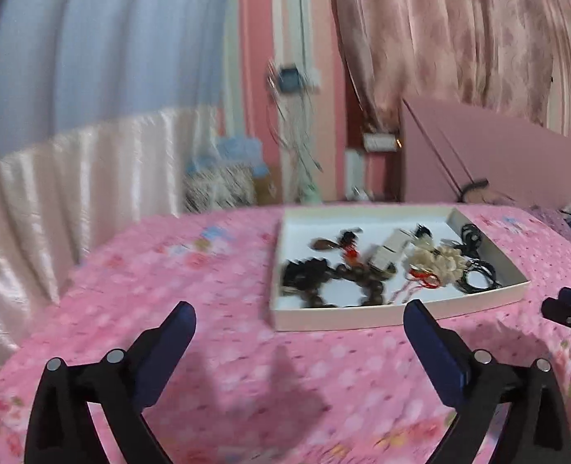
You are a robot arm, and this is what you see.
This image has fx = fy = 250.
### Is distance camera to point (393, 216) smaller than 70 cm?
Yep

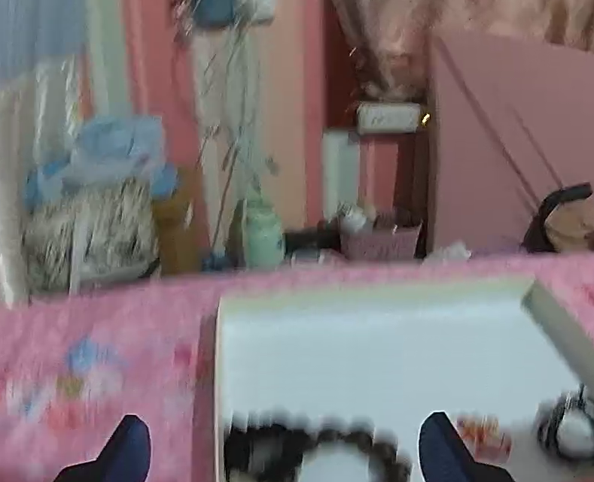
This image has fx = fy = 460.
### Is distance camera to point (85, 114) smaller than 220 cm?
Yep

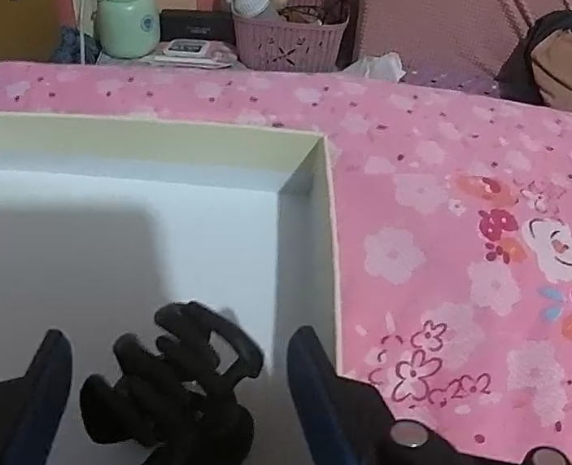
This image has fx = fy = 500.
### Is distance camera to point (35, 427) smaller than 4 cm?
Nope

